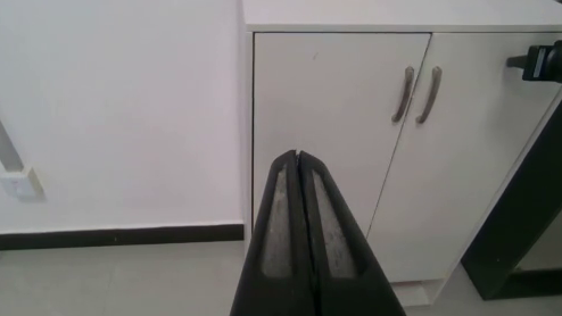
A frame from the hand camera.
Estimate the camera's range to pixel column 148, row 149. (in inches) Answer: 41.1 in
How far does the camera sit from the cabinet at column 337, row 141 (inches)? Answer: 27.9 in
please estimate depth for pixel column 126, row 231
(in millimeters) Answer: 1218 mm
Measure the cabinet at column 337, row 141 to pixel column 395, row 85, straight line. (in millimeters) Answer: 141 mm
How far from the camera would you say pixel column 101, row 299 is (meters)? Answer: 1.113 m
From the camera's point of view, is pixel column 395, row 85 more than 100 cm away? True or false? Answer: False
